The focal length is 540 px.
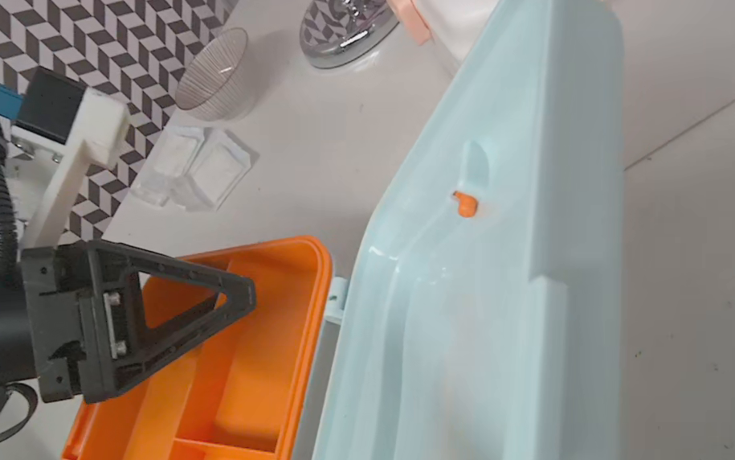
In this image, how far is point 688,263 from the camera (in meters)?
0.322

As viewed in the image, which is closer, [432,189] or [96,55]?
[432,189]

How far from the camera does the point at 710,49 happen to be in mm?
323

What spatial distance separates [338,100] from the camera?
571 mm

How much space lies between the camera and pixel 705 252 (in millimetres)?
322

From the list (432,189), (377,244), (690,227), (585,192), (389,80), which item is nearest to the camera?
(585,192)

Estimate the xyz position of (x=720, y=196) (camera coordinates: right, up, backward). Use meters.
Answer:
(0.189, 0.015, -0.336)

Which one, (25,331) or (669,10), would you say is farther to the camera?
(669,10)

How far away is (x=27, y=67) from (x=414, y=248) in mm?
633

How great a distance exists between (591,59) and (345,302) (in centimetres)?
16.8

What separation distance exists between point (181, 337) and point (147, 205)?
448mm

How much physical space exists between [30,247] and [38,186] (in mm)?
38

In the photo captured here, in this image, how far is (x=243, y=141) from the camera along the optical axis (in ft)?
2.035

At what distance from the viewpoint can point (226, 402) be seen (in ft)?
0.979

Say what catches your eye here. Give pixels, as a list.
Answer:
- lid [457,405]

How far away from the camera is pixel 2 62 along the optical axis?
0.617 metres

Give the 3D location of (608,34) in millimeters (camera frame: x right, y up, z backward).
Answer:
(45, 35, -118)

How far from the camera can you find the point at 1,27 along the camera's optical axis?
613 millimetres
